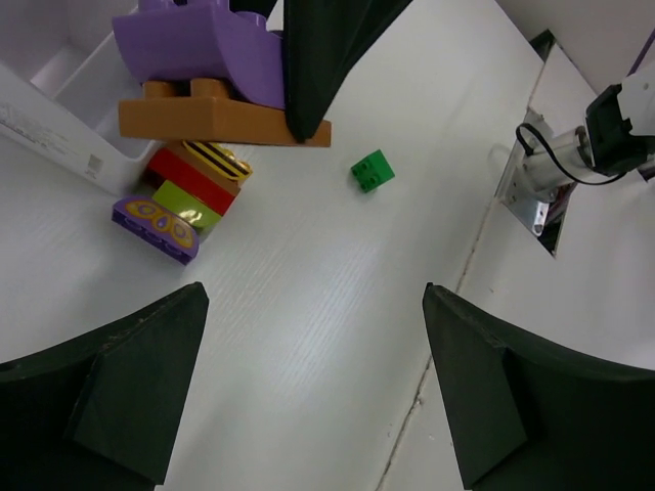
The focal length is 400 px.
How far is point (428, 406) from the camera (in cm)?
38.6
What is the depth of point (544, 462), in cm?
7.0
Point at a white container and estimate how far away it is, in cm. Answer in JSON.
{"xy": [57, 58], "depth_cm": 29.4}
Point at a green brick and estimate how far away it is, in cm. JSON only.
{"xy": [372, 171], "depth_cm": 39.4}
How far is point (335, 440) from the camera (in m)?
0.34
